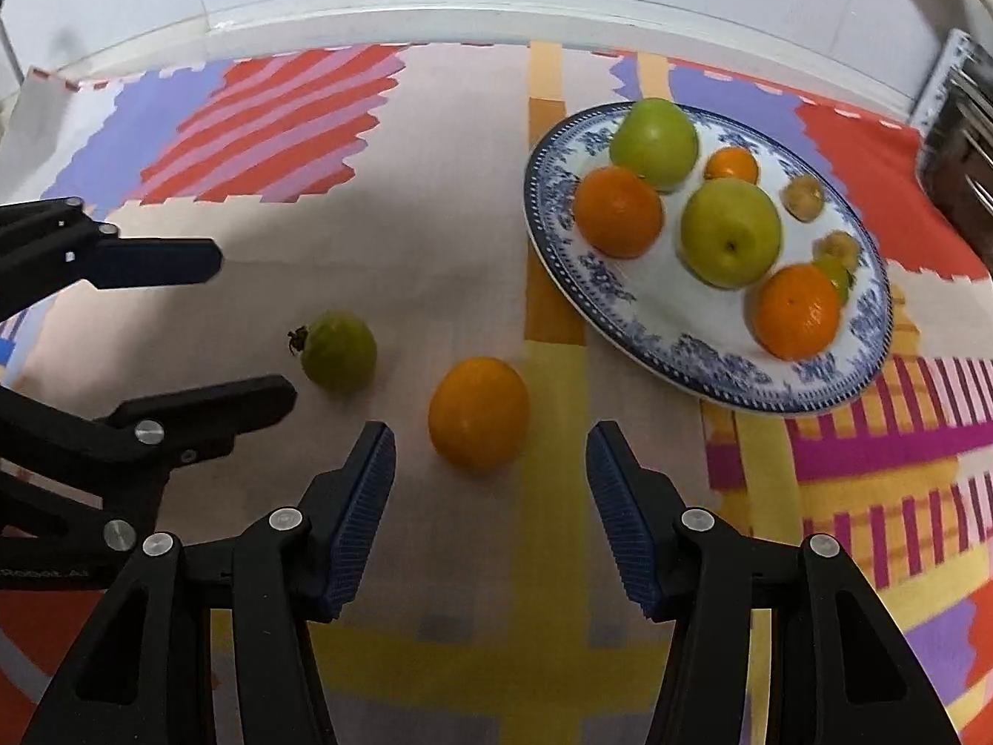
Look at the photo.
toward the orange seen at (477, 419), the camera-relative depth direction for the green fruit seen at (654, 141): closer
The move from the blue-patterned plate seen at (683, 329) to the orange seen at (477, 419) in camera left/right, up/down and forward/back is 8 centimetres to the left, 2 centimetres down and 4 centimetres back.
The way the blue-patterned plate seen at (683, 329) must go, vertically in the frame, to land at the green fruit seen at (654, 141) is up.
